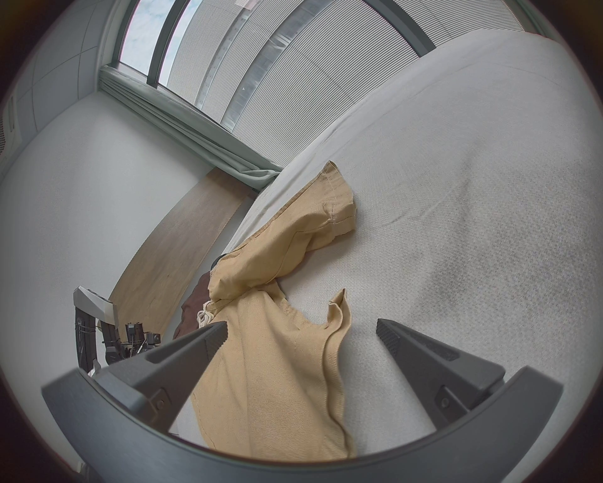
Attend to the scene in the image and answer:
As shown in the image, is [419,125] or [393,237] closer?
[393,237]

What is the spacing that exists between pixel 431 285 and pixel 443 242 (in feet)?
0.090

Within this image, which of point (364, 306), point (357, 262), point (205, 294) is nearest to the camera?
point (364, 306)

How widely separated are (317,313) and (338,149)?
382mm

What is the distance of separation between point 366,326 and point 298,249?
10.7cm

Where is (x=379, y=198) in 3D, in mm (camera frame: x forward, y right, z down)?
(147, 77, -42)

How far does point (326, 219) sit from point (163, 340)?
1.096 meters

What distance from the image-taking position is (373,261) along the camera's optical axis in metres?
0.114

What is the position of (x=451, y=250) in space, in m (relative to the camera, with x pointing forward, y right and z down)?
(0.071, 0.084, 0.005)

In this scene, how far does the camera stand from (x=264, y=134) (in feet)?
3.463

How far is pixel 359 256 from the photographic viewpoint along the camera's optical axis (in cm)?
12.8

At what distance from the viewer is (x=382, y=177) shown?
0.531ft

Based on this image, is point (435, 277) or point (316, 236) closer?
point (435, 277)

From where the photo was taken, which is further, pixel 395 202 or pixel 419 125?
pixel 419 125

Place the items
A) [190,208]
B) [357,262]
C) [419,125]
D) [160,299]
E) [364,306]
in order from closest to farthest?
1. [364,306]
2. [357,262]
3. [419,125]
4. [160,299]
5. [190,208]

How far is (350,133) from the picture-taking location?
373 mm

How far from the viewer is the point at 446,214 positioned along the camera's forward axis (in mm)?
83

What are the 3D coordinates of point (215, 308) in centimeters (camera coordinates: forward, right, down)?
(35.8, -21.0, 16.3)

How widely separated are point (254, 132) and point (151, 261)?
3.707 ft

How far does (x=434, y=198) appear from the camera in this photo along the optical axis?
9.5 cm

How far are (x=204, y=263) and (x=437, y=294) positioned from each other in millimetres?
1153

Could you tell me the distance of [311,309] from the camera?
0.451ft

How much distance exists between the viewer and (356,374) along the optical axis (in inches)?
2.94
